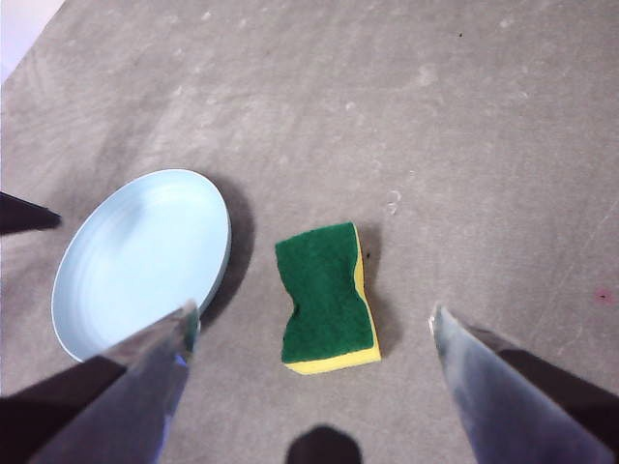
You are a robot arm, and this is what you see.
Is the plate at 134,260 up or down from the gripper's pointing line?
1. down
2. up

1

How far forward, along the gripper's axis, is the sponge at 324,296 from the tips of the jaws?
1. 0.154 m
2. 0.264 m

1

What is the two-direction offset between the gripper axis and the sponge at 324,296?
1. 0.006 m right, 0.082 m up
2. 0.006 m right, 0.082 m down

2

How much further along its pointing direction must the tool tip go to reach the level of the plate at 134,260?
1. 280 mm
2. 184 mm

1

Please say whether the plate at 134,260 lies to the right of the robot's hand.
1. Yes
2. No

2

